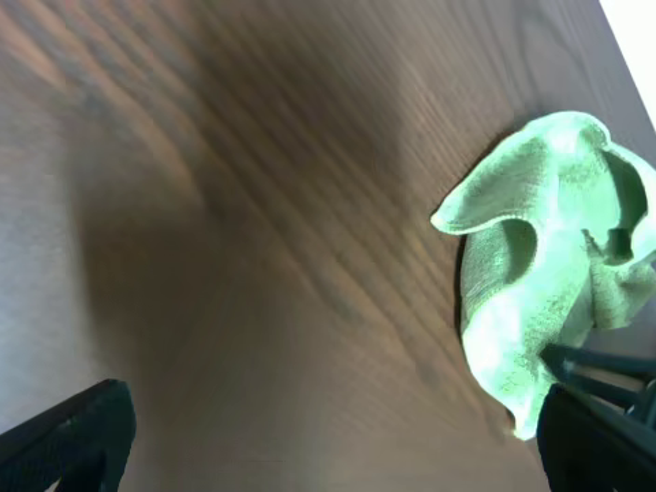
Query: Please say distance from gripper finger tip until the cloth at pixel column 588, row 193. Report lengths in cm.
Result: 30.5
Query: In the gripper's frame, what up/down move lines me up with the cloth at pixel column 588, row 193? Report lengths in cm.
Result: 3.5 down
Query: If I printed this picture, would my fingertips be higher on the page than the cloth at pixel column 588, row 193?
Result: no
